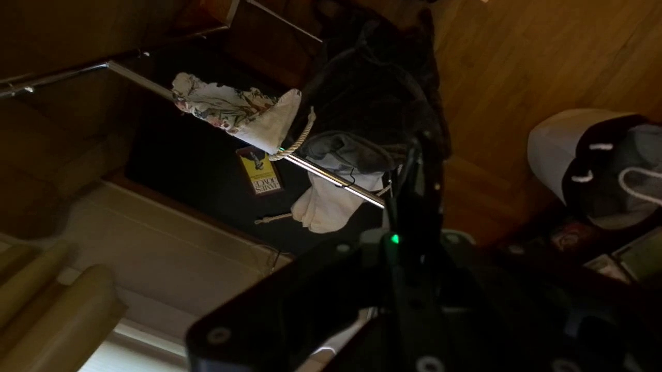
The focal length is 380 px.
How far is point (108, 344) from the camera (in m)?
1.204
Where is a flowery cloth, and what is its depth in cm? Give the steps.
Location: (254, 115)
Edge pixels: (176, 105), (291, 122)
Size in pixels = sqrt((291 - 176)^2 + (122 - 105)^2) = 116 px
Physical size: about 25.7 cm
Distance from the camera = focal length * physical size / size in pixels = 380 * 25.7 / 116 = 84.2 cm
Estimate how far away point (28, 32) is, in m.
1.140
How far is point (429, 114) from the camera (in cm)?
110.2
